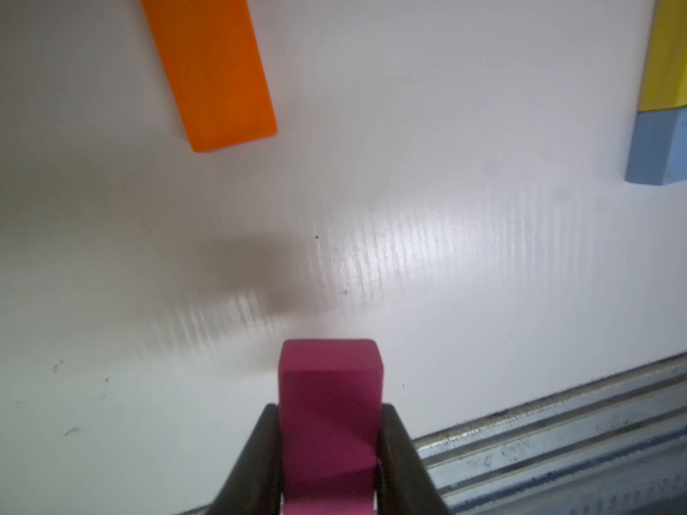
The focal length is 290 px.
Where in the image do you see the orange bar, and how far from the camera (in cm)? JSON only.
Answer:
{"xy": [212, 66], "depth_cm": 8.6}

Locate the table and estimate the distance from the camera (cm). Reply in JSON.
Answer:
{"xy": [52, 267], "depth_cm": 10.6}

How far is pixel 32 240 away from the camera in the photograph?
102mm

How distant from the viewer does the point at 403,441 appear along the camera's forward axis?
7.7 centimetres

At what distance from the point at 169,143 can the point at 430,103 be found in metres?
0.098

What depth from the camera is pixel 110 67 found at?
9.0 cm

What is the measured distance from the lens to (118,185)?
0.101 meters

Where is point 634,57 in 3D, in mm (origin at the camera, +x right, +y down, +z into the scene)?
(117, -76, 121)

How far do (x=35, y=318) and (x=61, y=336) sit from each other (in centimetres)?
1.1

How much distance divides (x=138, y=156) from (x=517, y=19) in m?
0.145

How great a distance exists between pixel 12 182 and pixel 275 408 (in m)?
0.117

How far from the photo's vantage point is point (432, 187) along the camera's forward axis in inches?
4.85

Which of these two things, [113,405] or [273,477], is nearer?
[273,477]

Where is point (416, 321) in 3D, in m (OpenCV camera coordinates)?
(0.036, 0.030, 0.144)

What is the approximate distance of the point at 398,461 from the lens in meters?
0.070

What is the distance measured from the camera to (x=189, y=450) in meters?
0.147

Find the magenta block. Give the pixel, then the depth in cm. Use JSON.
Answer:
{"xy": [328, 370], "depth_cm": 8.0}

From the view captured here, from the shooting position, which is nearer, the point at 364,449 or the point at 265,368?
the point at 364,449

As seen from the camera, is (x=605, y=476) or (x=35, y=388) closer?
(x=35, y=388)

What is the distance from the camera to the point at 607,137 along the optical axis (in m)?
0.131
